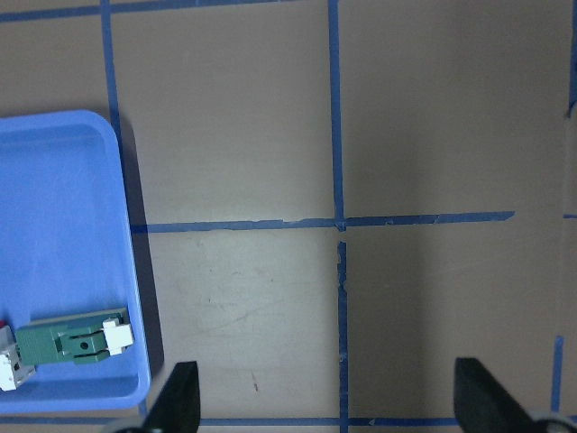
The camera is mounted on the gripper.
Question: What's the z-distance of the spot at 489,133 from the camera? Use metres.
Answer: 0.436m

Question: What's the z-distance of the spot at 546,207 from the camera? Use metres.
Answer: 0.444m

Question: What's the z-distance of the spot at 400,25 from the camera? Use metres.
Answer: 0.425m

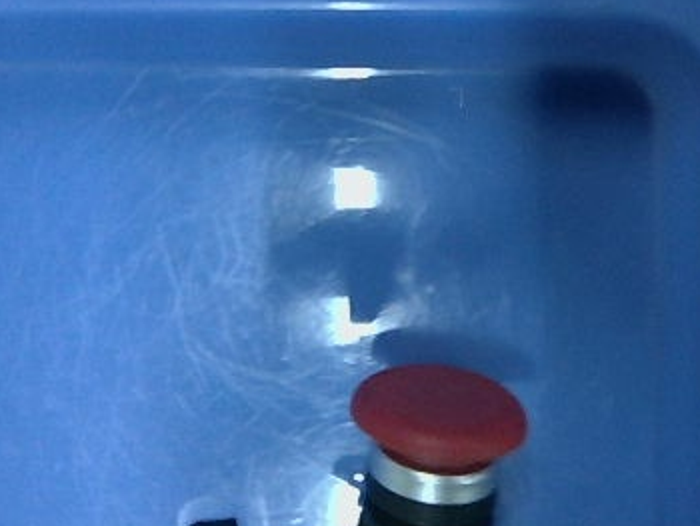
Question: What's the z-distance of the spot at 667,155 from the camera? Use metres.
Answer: 0.192m

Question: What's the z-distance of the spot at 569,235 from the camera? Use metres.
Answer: 0.202m

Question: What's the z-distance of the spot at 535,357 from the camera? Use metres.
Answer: 0.209m

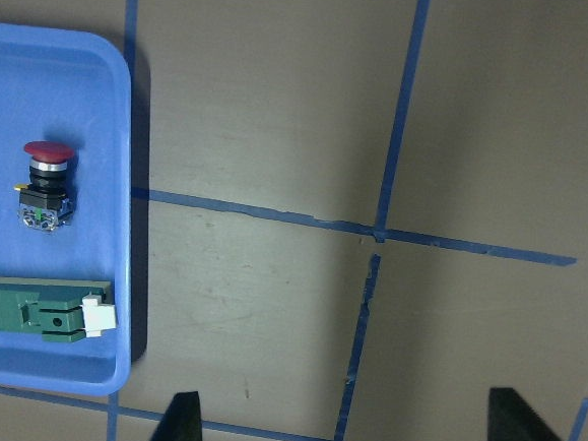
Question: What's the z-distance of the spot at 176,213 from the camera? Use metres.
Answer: 0.432m

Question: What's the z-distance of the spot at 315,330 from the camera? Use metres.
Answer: 0.457m

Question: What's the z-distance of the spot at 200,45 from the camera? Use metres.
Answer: 0.393m

